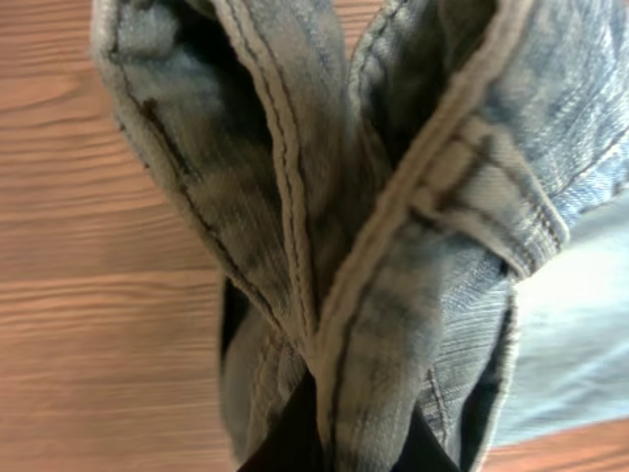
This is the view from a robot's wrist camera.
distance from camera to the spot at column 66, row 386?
30.5 centimetres
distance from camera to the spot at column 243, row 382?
28.3 centimetres
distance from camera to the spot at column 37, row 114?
26.7 centimetres
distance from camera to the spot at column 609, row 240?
24.9 centimetres
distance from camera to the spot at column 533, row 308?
26.5 centimetres
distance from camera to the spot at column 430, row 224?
9.5 centimetres
